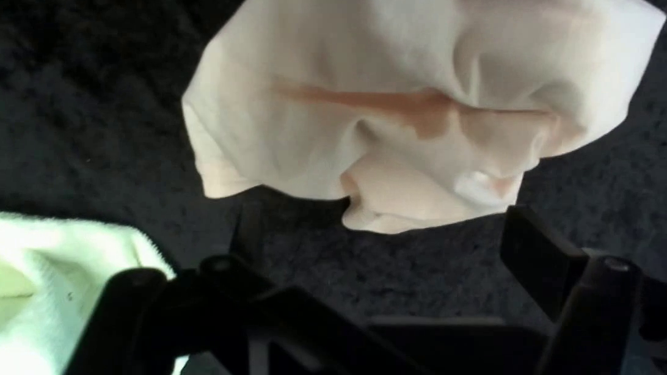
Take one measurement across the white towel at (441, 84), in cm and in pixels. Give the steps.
True size ~ 21.0 cm
Edges: (190, 84), (637, 84)
Size in the image = 637 - 190 = 447 px
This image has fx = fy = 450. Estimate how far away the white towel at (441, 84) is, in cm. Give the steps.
Distance from the camera = focal length * true size / size in the image = 450 * 21.0 / 447 = 21.1 cm
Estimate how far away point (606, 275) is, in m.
0.110
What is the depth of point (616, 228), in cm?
32.0
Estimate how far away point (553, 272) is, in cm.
12.8
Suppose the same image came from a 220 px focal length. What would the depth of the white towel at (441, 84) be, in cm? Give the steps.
Distance from the camera = focal length * true size / size in the image = 220 * 21.0 / 447 = 10.3 cm
